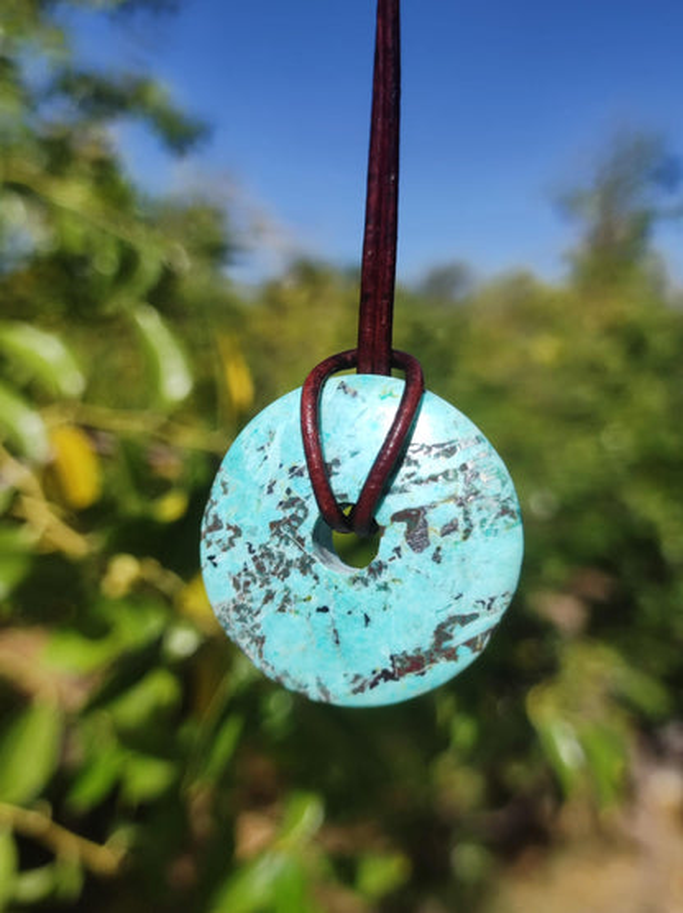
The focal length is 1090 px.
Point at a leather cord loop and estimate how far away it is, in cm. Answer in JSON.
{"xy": [385, 454], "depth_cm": 13.0}
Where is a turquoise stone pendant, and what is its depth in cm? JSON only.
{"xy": [409, 565], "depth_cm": 13.3}
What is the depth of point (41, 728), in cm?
19.1
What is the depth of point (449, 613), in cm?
13.4
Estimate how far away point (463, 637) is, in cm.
13.4
